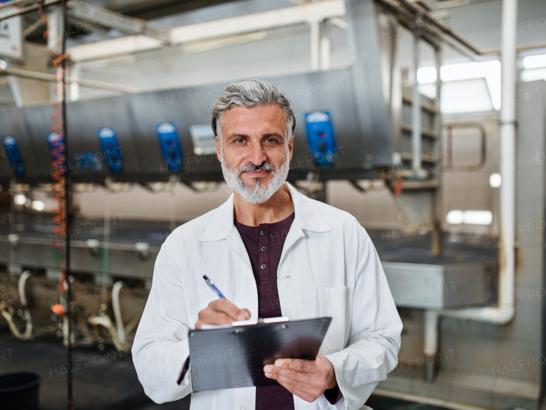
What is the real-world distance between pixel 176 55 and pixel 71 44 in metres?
1.82

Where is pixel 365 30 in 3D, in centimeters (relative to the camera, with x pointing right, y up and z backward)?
(48, 90, -233)

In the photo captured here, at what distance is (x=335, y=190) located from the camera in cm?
472

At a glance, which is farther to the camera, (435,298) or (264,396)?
(435,298)

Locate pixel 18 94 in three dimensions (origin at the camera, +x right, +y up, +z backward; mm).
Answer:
(-2560, 1111, -4500)

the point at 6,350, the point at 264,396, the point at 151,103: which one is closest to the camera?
the point at 264,396

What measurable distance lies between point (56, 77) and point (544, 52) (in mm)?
4378

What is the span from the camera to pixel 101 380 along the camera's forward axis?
3.49 metres

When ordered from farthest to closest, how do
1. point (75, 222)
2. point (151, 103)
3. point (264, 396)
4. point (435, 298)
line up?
point (75, 222) > point (151, 103) > point (435, 298) > point (264, 396)

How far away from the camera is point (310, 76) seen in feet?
8.99

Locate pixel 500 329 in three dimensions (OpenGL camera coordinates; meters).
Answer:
(1.54, -0.84, -3.07)

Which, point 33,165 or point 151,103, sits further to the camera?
point 33,165

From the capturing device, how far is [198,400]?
124 centimetres

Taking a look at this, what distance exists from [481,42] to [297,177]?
3.12 m

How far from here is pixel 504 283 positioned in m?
2.81

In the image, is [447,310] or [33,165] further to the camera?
[33,165]

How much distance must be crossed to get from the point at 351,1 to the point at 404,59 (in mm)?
3010

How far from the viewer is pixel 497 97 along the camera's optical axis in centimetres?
419

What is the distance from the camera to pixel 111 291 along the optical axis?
13.4 feet

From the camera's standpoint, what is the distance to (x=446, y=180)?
4.24 m

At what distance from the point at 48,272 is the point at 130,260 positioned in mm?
1323

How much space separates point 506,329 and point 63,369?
3433 millimetres

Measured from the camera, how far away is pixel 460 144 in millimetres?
4135
